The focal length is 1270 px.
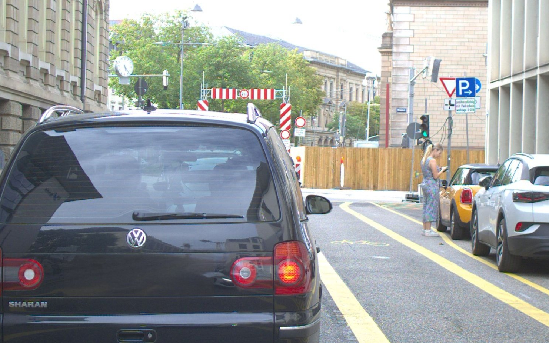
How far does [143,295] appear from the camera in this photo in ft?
19.1

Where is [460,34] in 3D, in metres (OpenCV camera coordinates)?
(9.39, -6.89, 64.21)

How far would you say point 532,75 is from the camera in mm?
39580

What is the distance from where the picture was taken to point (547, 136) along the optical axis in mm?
38975

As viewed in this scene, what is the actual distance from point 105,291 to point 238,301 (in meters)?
0.62

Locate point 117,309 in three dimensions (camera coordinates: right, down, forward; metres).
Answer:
(-0.73, 0.63, 5.86)

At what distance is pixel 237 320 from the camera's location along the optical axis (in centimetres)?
584

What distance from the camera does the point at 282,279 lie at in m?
5.82

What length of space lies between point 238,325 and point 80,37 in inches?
1526

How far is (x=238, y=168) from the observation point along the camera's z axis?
589 cm

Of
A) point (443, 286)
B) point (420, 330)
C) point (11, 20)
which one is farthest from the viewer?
point (11, 20)

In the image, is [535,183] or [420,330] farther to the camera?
[535,183]

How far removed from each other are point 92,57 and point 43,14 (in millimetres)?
10286

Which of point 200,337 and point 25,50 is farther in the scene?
point 25,50

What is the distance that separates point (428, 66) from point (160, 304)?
5939 cm

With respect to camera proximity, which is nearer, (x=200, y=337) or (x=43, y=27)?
(x=200, y=337)

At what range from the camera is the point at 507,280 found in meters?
16.2

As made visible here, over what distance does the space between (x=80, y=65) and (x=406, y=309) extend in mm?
32555

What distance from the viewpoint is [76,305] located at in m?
5.84

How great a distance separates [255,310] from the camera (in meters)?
5.87

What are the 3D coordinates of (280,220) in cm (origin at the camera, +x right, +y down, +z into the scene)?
(3, 23, 587)

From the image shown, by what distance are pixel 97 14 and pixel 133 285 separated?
42101 mm

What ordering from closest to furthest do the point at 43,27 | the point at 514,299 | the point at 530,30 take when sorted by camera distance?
1. the point at 514,299
2. the point at 43,27
3. the point at 530,30
